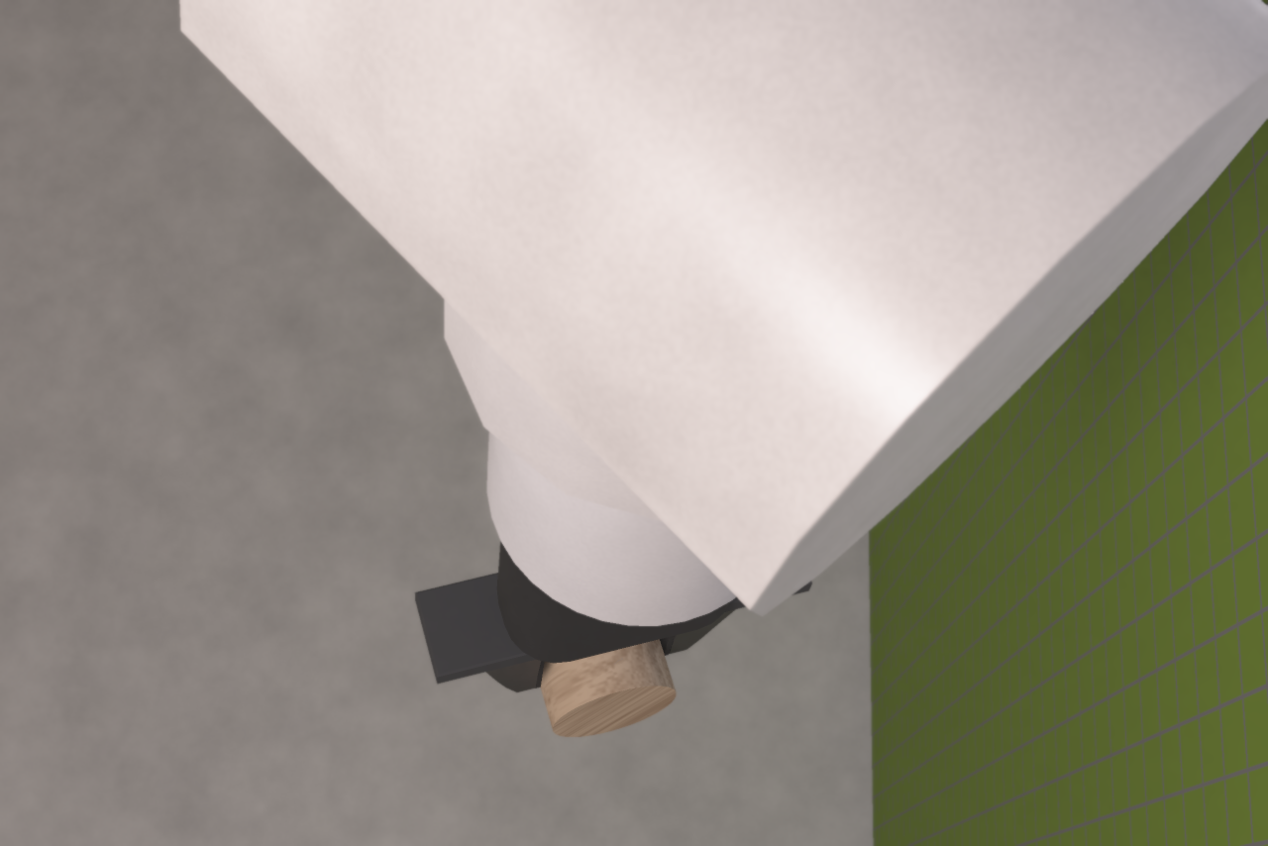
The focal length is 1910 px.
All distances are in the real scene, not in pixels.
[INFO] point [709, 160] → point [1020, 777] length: 33 inches
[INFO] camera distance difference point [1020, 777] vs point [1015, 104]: 31 inches
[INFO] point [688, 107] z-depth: 9 inches
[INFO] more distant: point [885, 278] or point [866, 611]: Point [866, 611]
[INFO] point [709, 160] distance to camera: 9 inches
